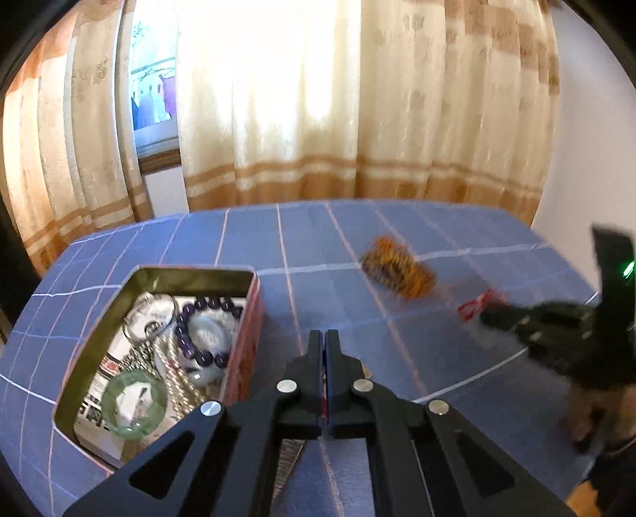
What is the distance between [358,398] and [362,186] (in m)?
0.825

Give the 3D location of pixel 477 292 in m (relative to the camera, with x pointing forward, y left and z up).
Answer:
(0.269, -0.203, -0.023)

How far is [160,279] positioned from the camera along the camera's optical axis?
0.752 feet

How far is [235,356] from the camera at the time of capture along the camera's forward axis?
0.496ft

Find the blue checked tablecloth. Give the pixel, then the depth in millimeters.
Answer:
[310,247], 334 millimeters

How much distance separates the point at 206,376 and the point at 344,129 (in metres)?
0.741

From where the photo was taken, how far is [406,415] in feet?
0.207

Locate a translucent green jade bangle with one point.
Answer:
[133, 404]

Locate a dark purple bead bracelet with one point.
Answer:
[199, 322]

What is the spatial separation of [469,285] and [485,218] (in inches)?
11.88

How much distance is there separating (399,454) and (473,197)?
1.217m

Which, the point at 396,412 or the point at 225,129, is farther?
the point at 225,129

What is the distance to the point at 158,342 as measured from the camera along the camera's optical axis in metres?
0.168

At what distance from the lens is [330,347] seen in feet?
0.335

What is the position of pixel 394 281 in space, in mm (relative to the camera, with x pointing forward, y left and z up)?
(272, -85, -8)

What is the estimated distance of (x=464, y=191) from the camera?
0.943m

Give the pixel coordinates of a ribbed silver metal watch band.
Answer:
(288, 457)

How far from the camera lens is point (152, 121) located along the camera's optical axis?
912mm

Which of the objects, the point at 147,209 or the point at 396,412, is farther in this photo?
the point at 147,209

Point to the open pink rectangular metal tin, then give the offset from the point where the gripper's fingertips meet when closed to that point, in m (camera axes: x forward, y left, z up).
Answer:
(254, 318), offset (0.069, 0.055, -0.002)

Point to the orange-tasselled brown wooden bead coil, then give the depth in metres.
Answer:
[398, 267], 0.274 metres

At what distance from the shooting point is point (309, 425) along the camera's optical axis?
64mm

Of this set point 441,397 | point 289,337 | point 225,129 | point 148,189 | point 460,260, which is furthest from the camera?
point 148,189
